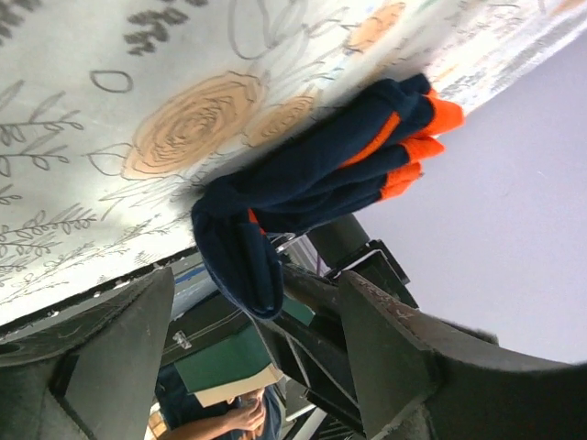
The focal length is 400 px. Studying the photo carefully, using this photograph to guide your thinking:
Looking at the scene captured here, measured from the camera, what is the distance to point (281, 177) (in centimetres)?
14.3

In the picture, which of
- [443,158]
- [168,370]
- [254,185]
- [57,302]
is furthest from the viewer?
[168,370]

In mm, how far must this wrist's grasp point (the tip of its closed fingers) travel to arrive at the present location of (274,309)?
16

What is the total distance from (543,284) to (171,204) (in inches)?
27.79

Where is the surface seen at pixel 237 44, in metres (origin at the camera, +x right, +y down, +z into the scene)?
(-0.011, -0.034, 0.076)

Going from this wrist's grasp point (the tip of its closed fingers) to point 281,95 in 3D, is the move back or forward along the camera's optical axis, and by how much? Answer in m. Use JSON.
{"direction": "back", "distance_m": 0.036}

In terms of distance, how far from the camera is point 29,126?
0.059 metres

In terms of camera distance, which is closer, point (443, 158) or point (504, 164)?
point (504, 164)

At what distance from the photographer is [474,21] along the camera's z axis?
6.65 inches

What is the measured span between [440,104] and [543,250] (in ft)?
1.938

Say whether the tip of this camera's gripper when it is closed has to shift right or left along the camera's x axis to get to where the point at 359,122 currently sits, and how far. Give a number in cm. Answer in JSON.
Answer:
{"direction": "right", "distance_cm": 4.1}

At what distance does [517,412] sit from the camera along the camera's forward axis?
0.052 meters

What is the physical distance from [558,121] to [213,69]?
0.680 meters

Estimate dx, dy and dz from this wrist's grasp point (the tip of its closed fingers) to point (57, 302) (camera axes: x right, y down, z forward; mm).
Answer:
(-90, 17, 17)

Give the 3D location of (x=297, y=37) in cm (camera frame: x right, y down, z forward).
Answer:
(0.1, -4.1, 8.9)

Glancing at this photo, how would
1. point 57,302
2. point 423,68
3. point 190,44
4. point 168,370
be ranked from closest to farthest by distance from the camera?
point 190,44 < point 57,302 < point 423,68 < point 168,370

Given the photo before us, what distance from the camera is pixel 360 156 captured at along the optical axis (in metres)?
0.159

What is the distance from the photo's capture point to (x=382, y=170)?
172 mm

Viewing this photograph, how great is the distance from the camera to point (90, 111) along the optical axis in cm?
6.6

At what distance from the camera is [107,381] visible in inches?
3.19

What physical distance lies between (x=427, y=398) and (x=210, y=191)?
10.1 centimetres

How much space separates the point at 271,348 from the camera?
8.67 inches

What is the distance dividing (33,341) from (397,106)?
14.5 cm

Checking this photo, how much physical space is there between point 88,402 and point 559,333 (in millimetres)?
782

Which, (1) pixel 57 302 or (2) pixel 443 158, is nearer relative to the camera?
(1) pixel 57 302

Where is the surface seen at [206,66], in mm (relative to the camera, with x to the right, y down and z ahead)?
(-17, -30, 76)
